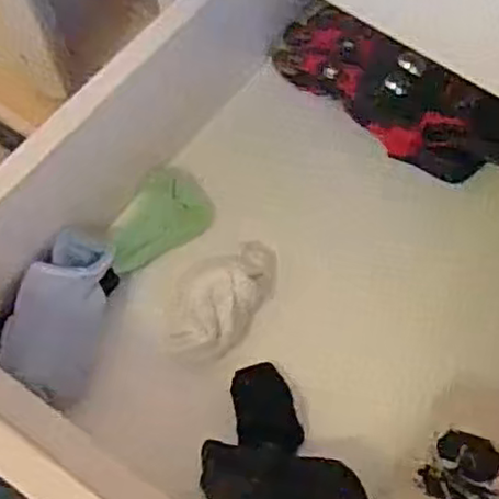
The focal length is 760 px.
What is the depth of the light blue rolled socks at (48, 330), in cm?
50.1
